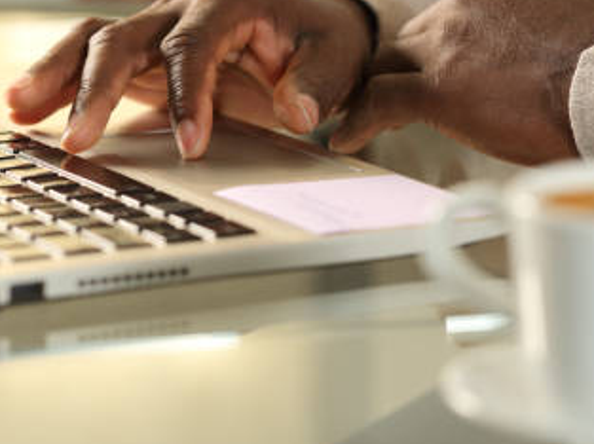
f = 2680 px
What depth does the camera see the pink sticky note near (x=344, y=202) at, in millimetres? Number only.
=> 921
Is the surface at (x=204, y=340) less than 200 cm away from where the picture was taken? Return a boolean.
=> true
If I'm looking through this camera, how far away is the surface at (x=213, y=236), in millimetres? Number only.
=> 875
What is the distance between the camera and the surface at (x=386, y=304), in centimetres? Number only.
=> 85.8
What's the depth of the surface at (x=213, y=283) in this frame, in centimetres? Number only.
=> 86.8
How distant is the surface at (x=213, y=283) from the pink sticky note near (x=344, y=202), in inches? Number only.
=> 2.9
